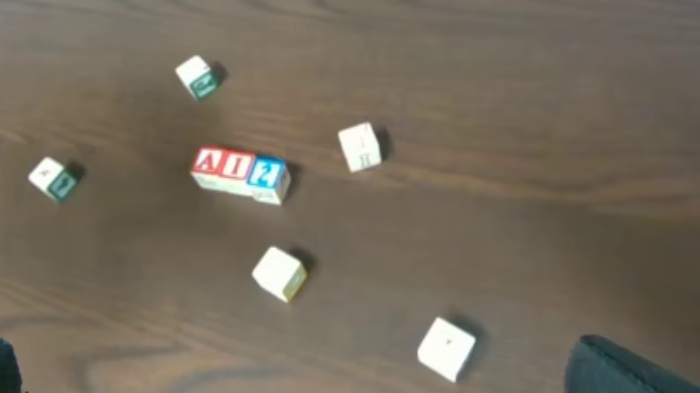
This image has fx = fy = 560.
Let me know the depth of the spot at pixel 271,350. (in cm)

46.2

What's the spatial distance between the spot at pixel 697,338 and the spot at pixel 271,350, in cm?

31.2

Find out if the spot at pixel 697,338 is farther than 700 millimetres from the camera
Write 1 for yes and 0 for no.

0

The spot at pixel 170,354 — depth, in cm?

47.1

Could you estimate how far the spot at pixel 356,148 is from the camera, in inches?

20.4

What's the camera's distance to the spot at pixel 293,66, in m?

0.615

